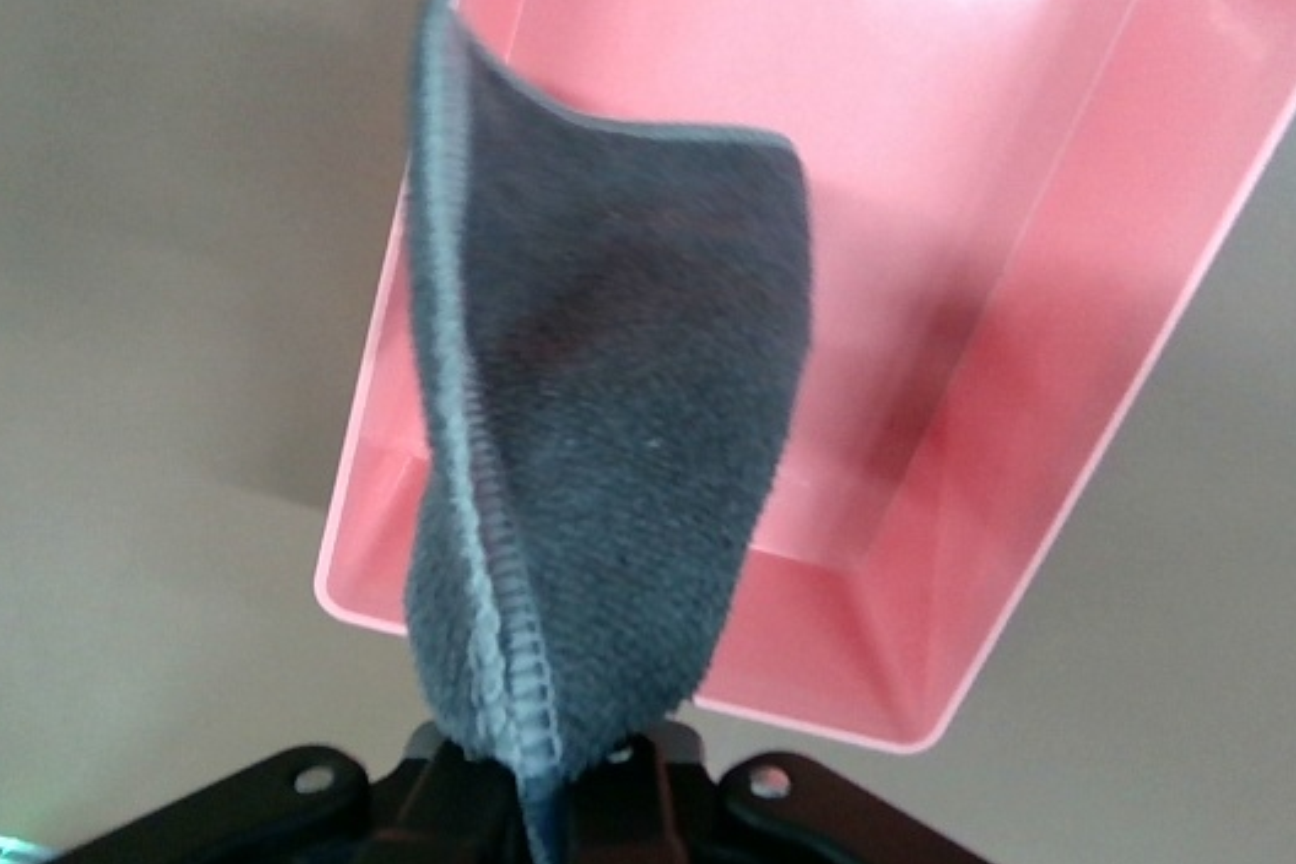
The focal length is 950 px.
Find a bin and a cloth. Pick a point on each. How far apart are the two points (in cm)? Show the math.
Bin: at (1221, 60), depth ≈ 30.1 cm
Cloth: at (600, 452), depth ≈ 14.0 cm
Gap across the image ≈ 21.8 cm
Depth gap = 30.1 − 14.0 = 16.1 cm
Total distance = √(gap across the image² + depth gap²) = √(21.8² + 16.1²) = 27.1 cm
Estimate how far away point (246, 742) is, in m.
0.490
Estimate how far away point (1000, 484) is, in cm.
36.3
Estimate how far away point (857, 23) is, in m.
0.357
